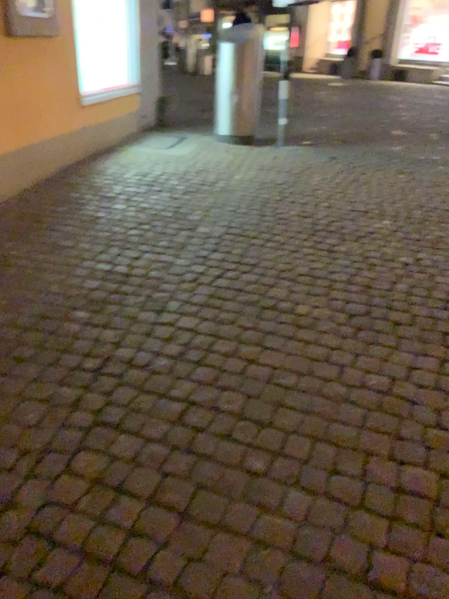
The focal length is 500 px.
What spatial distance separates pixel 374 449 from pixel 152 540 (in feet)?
2.51

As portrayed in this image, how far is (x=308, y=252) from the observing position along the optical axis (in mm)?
3131

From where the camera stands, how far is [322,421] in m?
1.77

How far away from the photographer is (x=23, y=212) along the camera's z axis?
3506 mm

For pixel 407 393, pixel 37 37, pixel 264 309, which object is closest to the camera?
pixel 407 393

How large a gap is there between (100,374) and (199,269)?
3.45ft

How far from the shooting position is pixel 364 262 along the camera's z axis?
9.92 ft

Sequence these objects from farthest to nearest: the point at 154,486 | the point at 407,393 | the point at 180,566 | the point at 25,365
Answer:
the point at 25,365
the point at 407,393
the point at 154,486
the point at 180,566

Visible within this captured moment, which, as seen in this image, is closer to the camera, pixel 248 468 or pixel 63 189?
pixel 248 468

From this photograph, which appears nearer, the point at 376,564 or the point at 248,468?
the point at 376,564

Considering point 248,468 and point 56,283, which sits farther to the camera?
point 56,283

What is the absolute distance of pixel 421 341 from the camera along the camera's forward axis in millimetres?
2242

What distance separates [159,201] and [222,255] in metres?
1.10

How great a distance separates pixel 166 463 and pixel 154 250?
5.66 ft

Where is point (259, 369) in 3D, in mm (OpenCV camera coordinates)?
(146, 312, 2041)

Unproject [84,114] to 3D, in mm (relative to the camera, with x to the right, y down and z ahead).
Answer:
(-1357, -1735, 4887)

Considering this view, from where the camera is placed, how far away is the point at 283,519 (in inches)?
55.6

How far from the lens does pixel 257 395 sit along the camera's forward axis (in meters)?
1.90

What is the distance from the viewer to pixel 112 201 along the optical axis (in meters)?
3.85

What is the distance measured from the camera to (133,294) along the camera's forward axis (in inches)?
102

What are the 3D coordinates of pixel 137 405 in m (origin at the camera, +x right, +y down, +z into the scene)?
(-0.32, 0.41, 1.85)

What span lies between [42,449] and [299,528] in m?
0.86

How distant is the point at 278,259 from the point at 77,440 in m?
1.71
